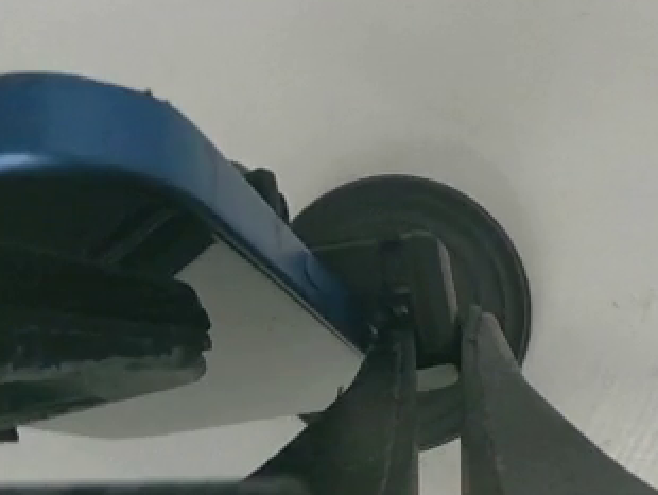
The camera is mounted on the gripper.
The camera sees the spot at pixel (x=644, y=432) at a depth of 32 centimeters.
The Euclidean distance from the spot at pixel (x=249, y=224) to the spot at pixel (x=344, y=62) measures 30 centimeters.
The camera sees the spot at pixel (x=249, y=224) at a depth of 9 centimeters.
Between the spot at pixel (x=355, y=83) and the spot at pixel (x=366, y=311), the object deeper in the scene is the spot at pixel (x=355, y=83).
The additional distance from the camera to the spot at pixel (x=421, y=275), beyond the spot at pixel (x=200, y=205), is 6 centimeters.
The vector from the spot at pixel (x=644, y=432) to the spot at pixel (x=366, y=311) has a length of 23 centimeters.
